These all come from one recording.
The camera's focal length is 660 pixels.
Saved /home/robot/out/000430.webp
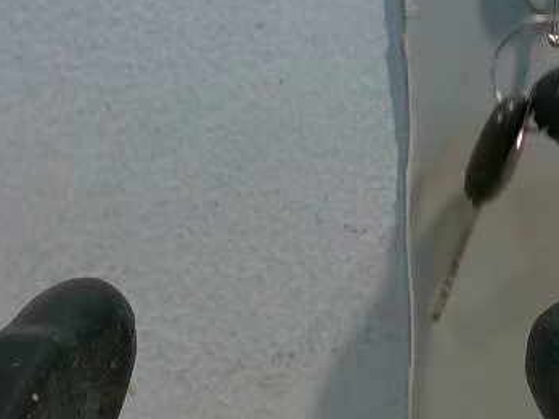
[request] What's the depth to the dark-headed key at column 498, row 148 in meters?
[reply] 0.211 metres
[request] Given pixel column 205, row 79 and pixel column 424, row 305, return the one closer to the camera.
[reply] pixel column 205, row 79
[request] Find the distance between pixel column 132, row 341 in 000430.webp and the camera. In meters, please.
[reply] 0.100 metres
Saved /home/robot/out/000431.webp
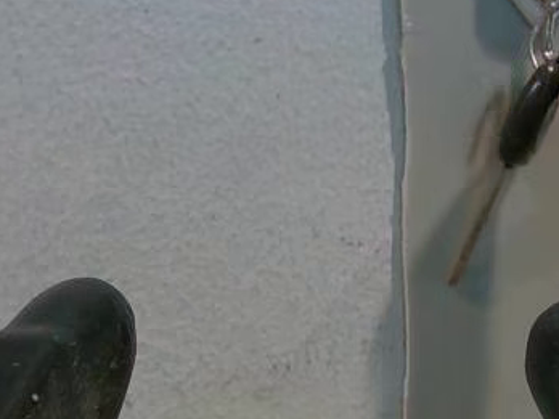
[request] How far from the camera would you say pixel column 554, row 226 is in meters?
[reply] 0.225 metres
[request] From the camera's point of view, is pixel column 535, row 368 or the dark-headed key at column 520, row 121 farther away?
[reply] the dark-headed key at column 520, row 121
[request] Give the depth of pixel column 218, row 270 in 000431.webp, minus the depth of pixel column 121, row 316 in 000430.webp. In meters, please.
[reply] 0.103 metres
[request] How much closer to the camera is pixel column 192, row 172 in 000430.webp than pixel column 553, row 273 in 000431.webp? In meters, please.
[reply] 0.035 metres
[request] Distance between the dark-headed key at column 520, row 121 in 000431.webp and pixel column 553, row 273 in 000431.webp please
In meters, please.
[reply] 0.057 metres
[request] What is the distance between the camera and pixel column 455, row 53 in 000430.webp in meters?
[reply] 0.209 metres
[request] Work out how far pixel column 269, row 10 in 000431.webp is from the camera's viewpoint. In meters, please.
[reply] 0.191 metres
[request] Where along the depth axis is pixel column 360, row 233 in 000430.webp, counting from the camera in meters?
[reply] 0.212 metres
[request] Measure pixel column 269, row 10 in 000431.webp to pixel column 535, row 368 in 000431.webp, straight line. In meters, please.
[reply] 0.130 metres
